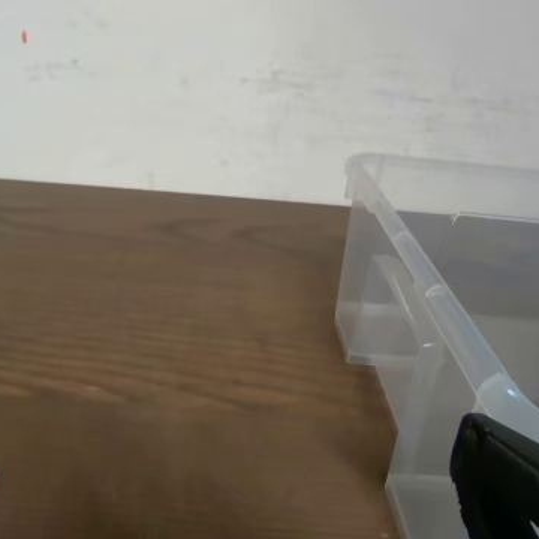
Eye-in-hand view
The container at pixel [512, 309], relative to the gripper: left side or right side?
My answer: right.
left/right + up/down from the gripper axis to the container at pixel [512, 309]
Move 26.0 centimeters to the right and 14.1 centimeters down.
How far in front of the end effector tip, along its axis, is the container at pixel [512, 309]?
About 29.0 centimeters.
